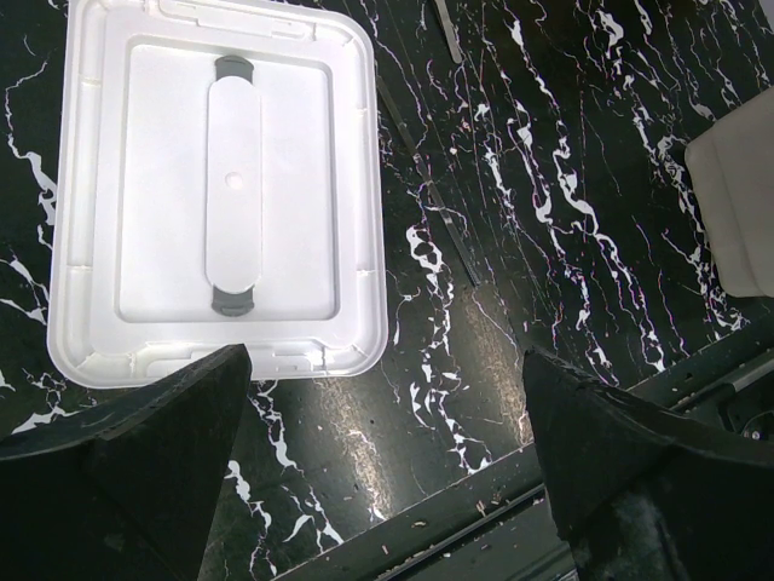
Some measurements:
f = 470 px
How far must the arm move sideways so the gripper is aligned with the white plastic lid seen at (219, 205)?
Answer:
12.3 centimetres left, more or less.
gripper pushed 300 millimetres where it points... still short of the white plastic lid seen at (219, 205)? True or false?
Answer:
False
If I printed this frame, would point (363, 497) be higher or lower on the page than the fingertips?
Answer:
Point (363, 497) is lower in the frame.
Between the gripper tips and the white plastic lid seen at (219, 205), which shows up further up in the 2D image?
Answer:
In the 2D image, the white plastic lid seen at (219, 205) appears further up.
